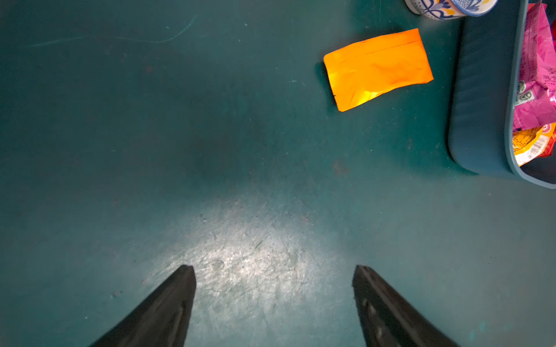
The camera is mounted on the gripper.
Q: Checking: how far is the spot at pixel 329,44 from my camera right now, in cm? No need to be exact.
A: ~20cm
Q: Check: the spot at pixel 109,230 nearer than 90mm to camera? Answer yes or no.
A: No
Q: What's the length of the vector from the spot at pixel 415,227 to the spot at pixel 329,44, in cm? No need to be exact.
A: ~23cm
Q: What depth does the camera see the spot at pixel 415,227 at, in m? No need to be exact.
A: ~0.25m
